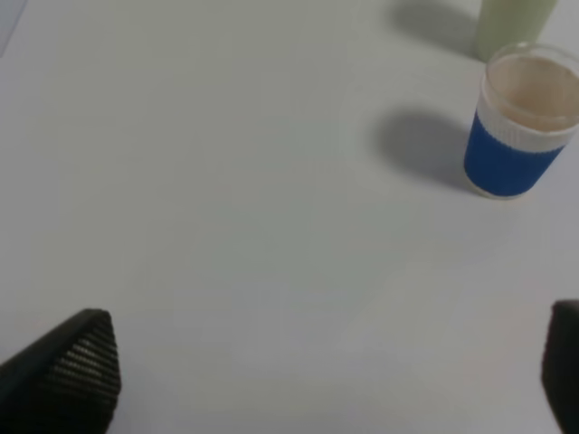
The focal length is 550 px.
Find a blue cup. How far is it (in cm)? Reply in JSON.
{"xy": [526, 122], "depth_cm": 33.8}
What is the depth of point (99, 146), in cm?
44.3
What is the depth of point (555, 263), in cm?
38.3
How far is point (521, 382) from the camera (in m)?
0.338
